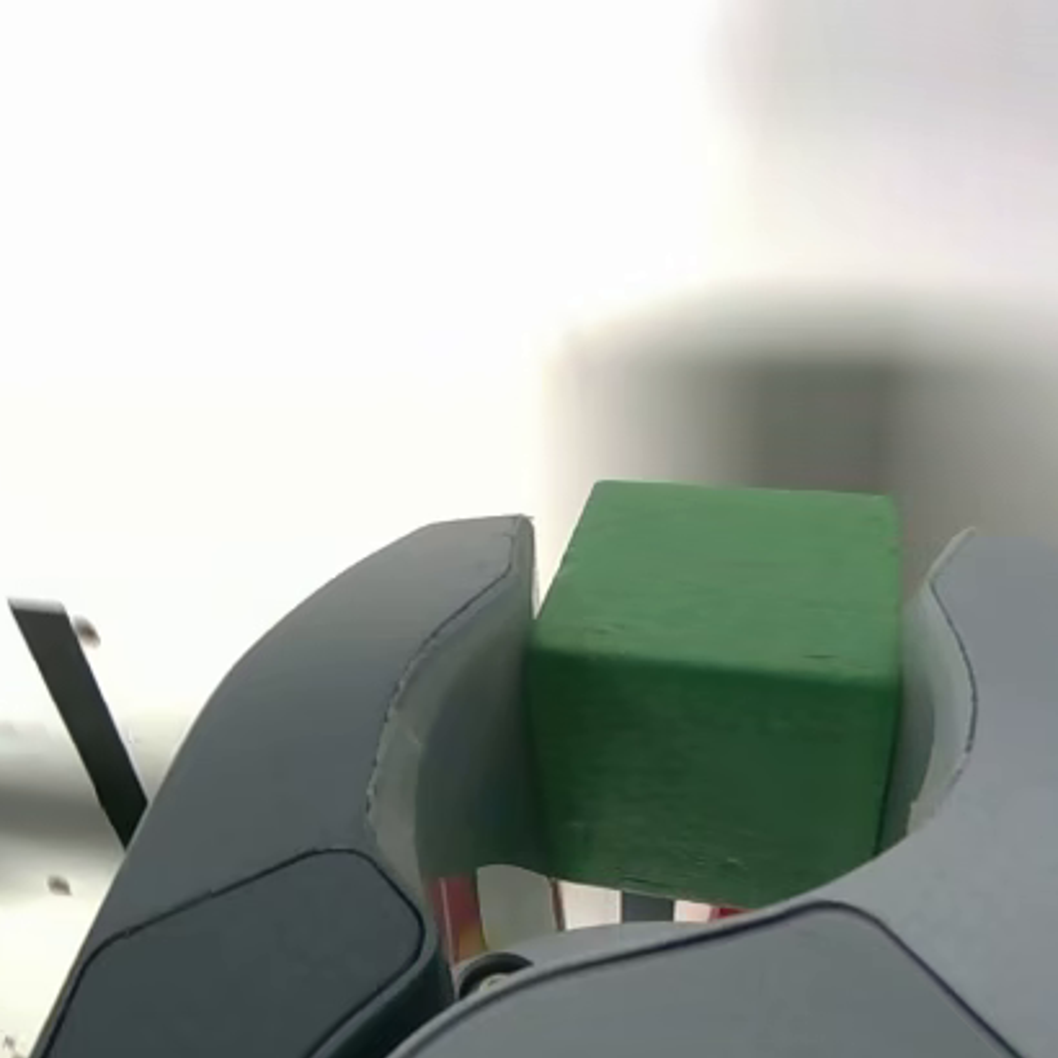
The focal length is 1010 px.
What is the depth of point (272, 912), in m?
0.07
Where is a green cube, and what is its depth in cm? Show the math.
Pixel: (710, 677)
Endpoints: (526, 684), (897, 705)
Apparent span = √((897 − 526)² + (705 − 684)²) = 372 px
Real span ≈ 3.7 cm
Depth = focal length × real span / apparent span = 1010 × 3.7 / 372 = 10.0 cm
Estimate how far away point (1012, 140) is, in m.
0.19
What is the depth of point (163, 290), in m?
0.24
